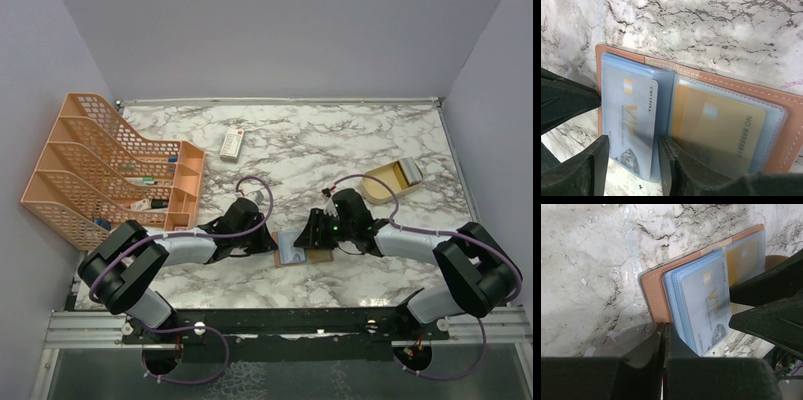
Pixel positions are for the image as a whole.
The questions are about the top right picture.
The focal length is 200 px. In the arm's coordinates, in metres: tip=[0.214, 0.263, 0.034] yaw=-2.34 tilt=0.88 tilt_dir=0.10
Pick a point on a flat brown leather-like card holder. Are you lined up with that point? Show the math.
Flat brown leather-like card holder: at (800, 117)
Spot straight below the gripper: (642, 135)
Gap right in the picture ≈ 0.089 m
Gap up in the picture ≈ 0.035 m
Picture right, in the arm's axes = (cos(yaw), sin(yaw)) = (cos(-2.34), sin(-2.34)) = (-0.696, -0.718)
Picture up, in the arm's axes = (-sin(yaw), cos(yaw)) = (0.718, -0.696)
Move = gap right * picture right + gap up * picture up = 0.089 * (-0.696, -0.718) + 0.035 * (0.718, -0.696) = (-0.037, -0.088) m
Goal = tip + move = (0.214, 0.263) + (-0.037, -0.088) = (0.177, 0.175) m
Length of the move = sqrt((-0.037)^2 + (-0.088)^2) = 0.095 m
Lined up (within 0.02 m)? 0.095 >= 0.02, so no
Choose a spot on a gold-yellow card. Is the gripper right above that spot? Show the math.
Gold-yellow card: at (715, 127)
Spot straight below the gripper: (642, 135)
Gap right in the picture ≈ 0.052 m
Gap up in the picture ≈ 0.020 m
Picture right, in the arm's axes = (cos(yaw), sin(yaw)) = (cos(-2.34), sin(-2.34)) = (-0.696, -0.718)
Picture up, in the arm's axes = (-sin(yaw), cos(yaw)) = (0.718, -0.696)
Move = gap right * picture right + gap up * picture up = 0.052 * (-0.696, -0.718) + 0.020 * (0.718, -0.696) = (-0.022, -0.051) m
Goal = tip + move = (0.214, 0.263) + (-0.022, -0.051) = (0.192, 0.212) m
Length of the move = sqrt((-0.022)^2 + (-0.051)^2) = 0.056 m
Lined up (within 0.02 m)? 0.056 >= 0.02, so no
